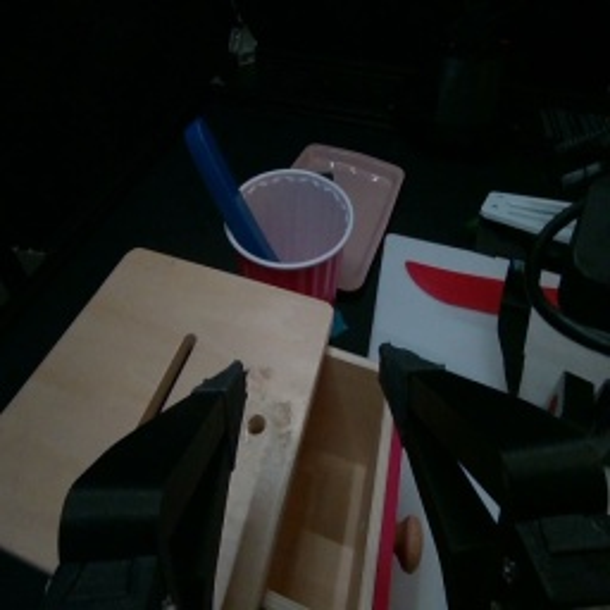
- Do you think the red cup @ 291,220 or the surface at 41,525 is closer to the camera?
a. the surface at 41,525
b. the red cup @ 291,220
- a
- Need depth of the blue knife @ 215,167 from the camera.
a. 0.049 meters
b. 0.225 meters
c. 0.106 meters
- b
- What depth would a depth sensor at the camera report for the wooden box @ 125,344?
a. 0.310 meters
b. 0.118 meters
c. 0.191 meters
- c
